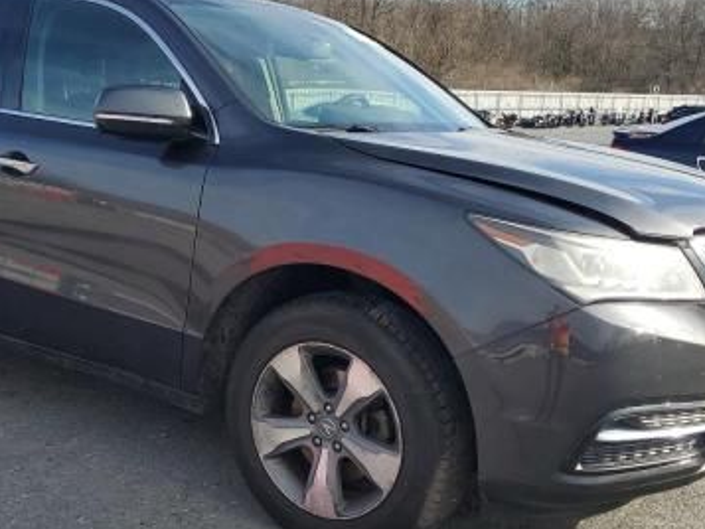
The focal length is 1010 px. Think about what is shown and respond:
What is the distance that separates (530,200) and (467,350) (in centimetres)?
47

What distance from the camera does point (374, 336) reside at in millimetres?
2993

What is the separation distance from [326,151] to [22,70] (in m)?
1.55

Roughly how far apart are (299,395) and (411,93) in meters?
1.67

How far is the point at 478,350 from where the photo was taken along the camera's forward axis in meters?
2.84

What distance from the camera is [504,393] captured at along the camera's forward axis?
2.82m

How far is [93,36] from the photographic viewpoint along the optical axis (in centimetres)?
390

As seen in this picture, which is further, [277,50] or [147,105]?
[277,50]

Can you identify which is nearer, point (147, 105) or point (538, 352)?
point (538, 352)

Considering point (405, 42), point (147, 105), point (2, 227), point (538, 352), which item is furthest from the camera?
point (405, 42)

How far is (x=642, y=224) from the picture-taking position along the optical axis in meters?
2.93

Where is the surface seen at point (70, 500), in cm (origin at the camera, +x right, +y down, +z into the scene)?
(-99, 83, 344)

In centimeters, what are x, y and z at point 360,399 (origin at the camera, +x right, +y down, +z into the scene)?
(2, 41, 307)

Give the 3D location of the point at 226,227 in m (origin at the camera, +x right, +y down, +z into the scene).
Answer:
(-0.42, -0.12, 3.32)

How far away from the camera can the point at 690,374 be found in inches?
114

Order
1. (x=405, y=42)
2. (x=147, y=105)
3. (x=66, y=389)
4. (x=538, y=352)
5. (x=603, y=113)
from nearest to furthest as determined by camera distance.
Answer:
(x=538, y=352) → (x=147, y=105) → (x=66, y=389) → (x=603, y=113) → (x=405, y=42)

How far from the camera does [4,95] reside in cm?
402

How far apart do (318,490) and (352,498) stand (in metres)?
0.11

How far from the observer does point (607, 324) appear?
2.76 meters

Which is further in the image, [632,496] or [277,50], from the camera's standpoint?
[277,50]

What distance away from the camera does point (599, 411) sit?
2778mm

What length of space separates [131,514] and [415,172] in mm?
1502

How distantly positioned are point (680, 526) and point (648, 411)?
98cm
